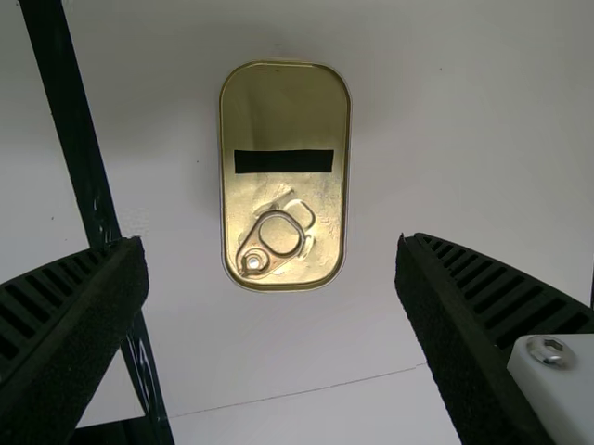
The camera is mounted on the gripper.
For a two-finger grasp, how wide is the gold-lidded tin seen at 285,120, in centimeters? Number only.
5.7
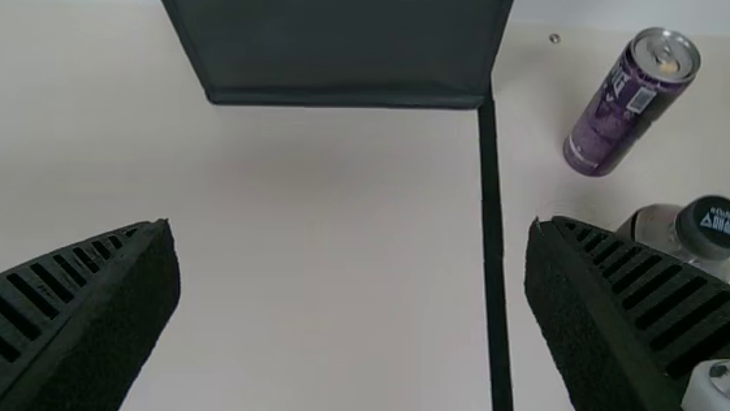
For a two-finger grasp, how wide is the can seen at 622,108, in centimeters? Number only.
5.4
